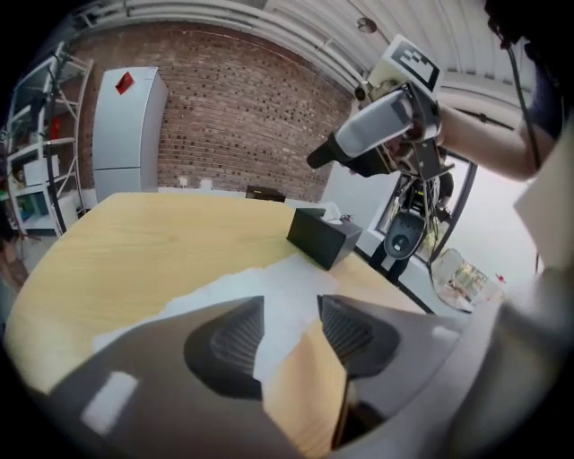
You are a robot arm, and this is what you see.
Question: camera to pixel (411, 286) distance pls
Answer in a sentence.
Answer: The camera depth at pixel (411, 286) is 136 cm.

Question: Now determine: pixel (317, 131) or the black tissue box near (323, 235), which is farther from the camera? Answer in a sentence.
Answer: Depth comparison of pixel (317, 131) and the black tissue box near (323, 235): the farther is pixel (317, 131).

Question: quick check: pixel (283, 289) or pixel (328, 125) closer to cam? Answer in a sentence.
Answer: Comparing pixel (283, 289) and pixel (328, 125), the smaller distance from the camera belongs to pixel (283, 289).

Question: Depth to pixel (376, 227), please. Answer in a sentence.
Answer: Relative to the camera, pixel (376, 227) sits at a depth of 201 cm.

Question: Report the point-to-point distance between the black tissue box near (323, 235) and pixel (246, 137). Answer in a sentence.
Answer: The direct distance between the black tissue box near (323, 235) and pixel (246, 137) works out to 182 cm.

Question: Tell me the distance from the camera to pixel (246, 137). Answer in a sentence.
Answer: Pixel (246, 137) is at a depth of 147 cm.

Question: Camera distance of pixel (180, 158)? Answer in a sentence.
Answer: The picture puts pixel (180, 158) at a depth of 122 cm.

